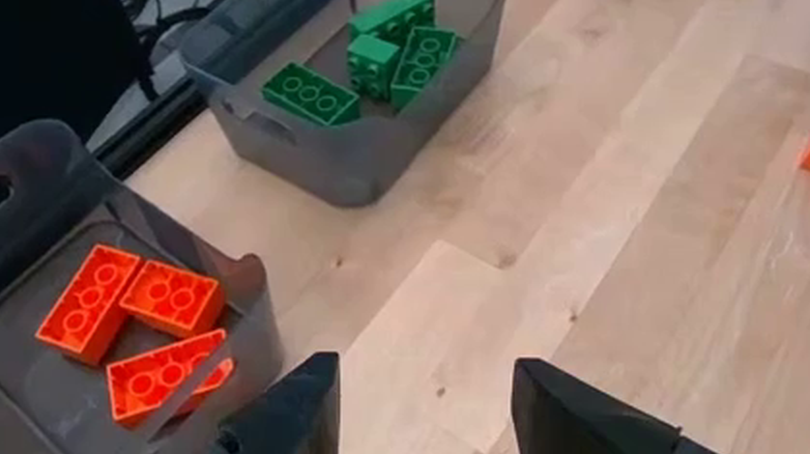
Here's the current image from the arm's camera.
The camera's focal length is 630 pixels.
how much left or right till im lined up with the orange block near x=82, y=323
In centimetres, please. A rough figure will do.
Answer:
I'd say 17 centimeters left.
If the end effector travels 33 centimeters straight along where it's pointed, does it stop short of the orange block near x=82, y=323?
Answer:
no
Determine how far the end effector tips are from the small green block near x=387, y=22. In centimetres, please. A rough figure will do.
Answer:
Close to 38 centimeters.
